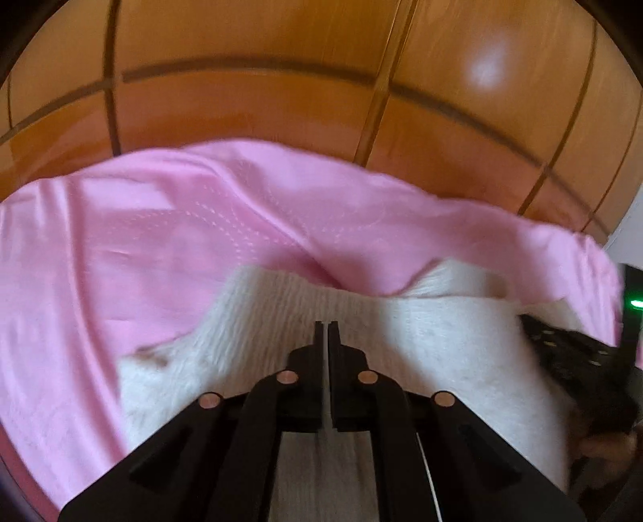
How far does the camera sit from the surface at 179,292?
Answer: 14.6 cm
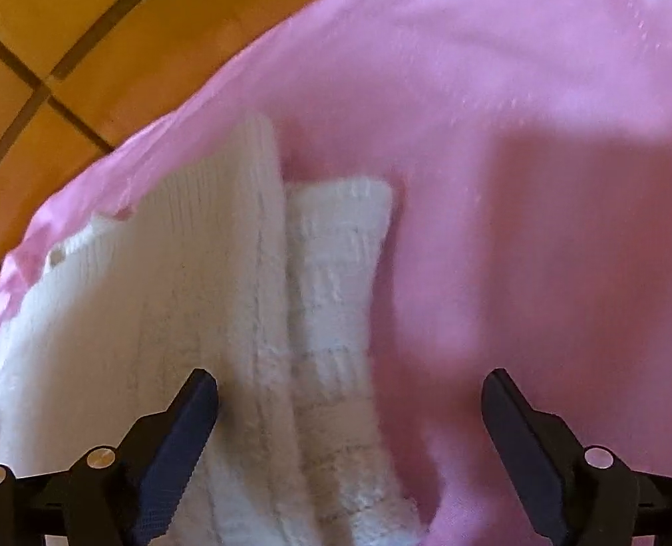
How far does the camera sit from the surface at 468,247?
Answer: 14.8 cm
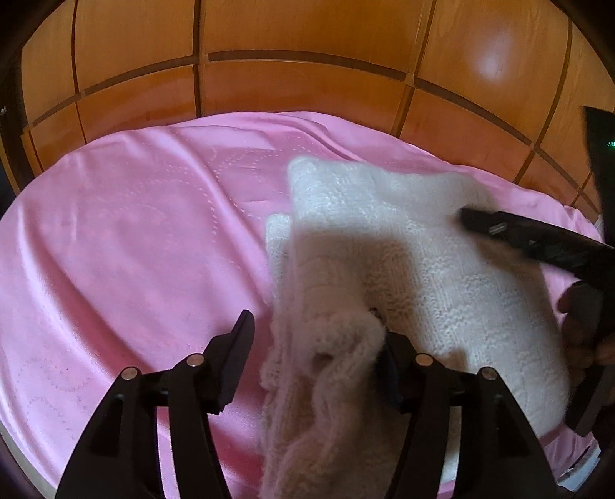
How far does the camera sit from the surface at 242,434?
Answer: 10.5 cm
